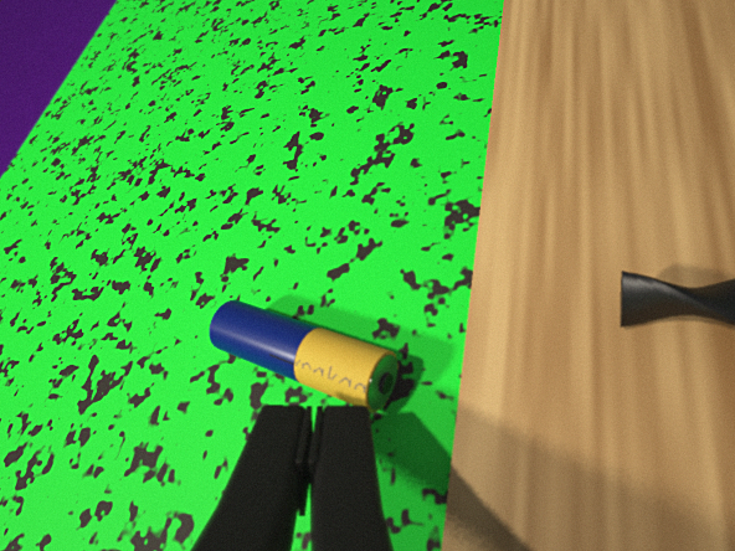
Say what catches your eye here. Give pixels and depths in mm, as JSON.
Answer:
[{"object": "battery", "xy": [306, 354], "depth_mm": 112}]

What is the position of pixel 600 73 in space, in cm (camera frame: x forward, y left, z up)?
(13.9, -6.7, 5.8)

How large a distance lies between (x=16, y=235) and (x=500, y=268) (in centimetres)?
21.2

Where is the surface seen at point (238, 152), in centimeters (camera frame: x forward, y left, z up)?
(18.7, 5.0, 4.8)

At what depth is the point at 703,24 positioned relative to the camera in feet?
0.444

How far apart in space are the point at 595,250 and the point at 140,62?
0.254 m

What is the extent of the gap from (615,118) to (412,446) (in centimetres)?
10.0

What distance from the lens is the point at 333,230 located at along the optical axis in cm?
14.9

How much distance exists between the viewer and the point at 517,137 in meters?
0.138

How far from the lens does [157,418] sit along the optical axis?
13.6 cm

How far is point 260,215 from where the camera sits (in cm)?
16.4

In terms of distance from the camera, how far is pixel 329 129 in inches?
6.85

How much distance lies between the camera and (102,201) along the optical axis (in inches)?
8.00

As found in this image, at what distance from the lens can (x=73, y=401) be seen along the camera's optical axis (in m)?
0.151

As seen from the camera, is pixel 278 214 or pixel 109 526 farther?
pixel 278 214

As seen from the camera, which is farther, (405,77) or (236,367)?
(405,77)

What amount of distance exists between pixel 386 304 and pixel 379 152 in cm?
5.7
